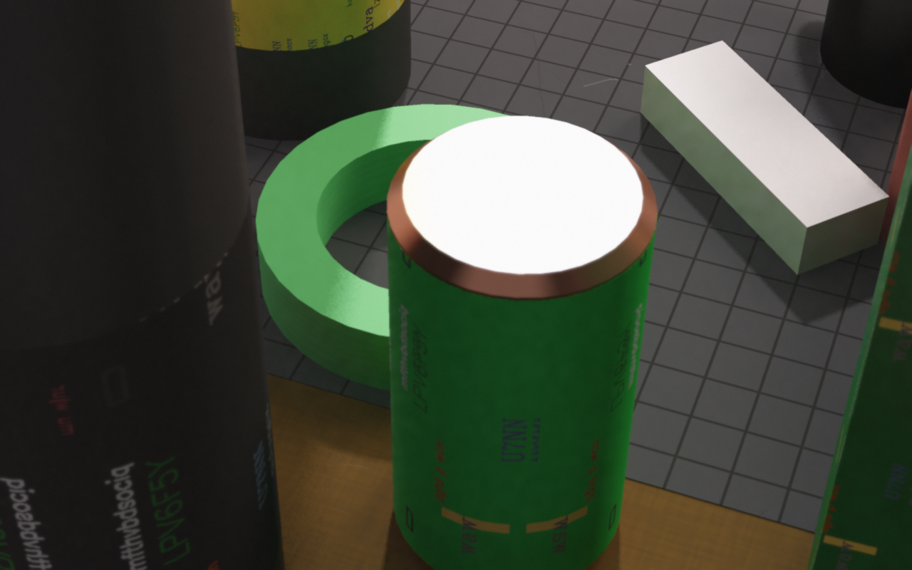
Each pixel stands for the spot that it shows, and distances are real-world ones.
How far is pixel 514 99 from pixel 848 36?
12.5 cm

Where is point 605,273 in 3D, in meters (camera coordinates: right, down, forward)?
(0.035, -0.003, 0.403)

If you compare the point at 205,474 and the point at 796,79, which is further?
the point at 796,79

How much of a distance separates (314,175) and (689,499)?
6.53 inches

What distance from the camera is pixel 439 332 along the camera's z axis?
0.42 metres

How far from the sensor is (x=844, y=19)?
0.64 meters

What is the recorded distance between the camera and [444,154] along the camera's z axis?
0.43 meters

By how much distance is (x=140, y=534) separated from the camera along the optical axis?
0.38 meters

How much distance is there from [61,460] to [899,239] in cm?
17.6

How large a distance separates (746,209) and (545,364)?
19.9 cm

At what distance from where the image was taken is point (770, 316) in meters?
0.56

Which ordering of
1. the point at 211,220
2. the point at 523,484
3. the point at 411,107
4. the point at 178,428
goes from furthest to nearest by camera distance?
the point at 411,107, the point at 523,484, the point at 178,428, the point at 211,220

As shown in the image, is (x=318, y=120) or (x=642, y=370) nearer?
(x=642, y=370)

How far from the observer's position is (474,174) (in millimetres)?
424

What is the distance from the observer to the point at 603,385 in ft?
1.41

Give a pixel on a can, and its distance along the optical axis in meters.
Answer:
(515, 342), 0.409 meters

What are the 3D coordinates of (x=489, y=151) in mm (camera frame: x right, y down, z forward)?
(8, -33, 430)

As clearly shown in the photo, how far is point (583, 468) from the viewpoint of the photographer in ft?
1.47
